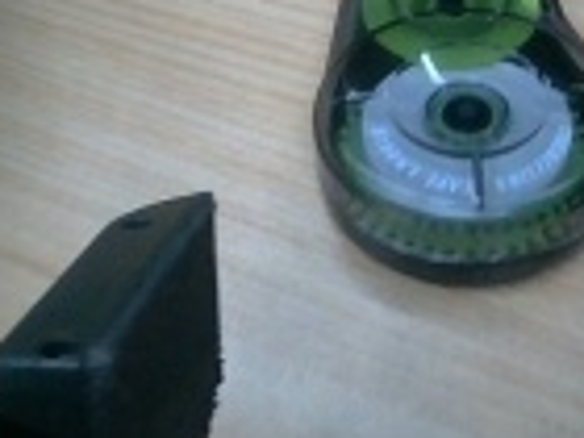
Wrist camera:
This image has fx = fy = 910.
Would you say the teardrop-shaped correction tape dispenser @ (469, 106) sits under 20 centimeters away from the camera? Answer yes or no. yes
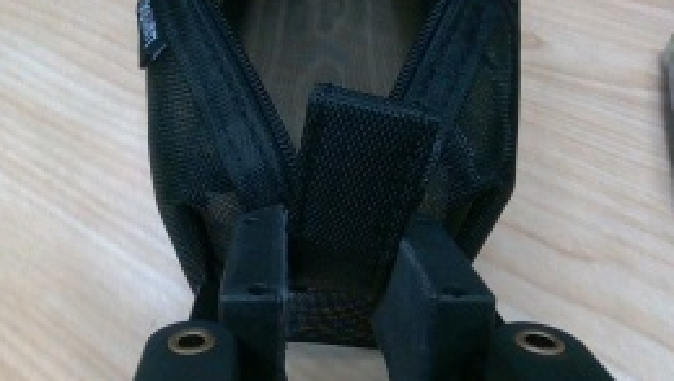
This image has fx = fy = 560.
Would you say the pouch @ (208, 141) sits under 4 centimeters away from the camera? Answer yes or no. no
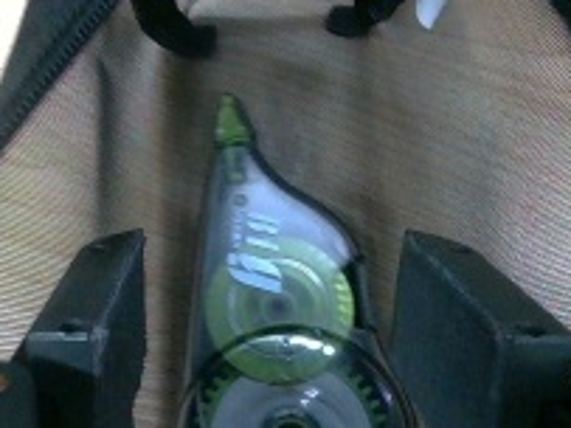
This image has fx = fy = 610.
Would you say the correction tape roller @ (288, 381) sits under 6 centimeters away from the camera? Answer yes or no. no
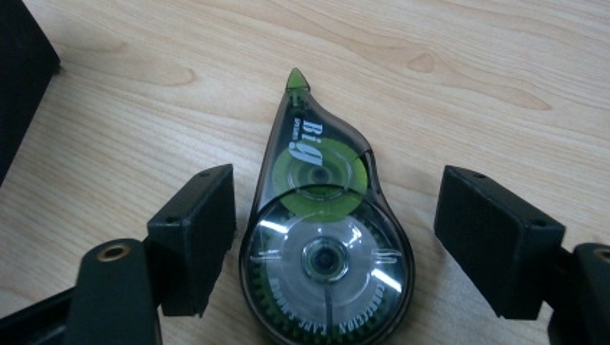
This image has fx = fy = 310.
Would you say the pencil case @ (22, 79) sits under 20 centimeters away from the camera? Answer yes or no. yes
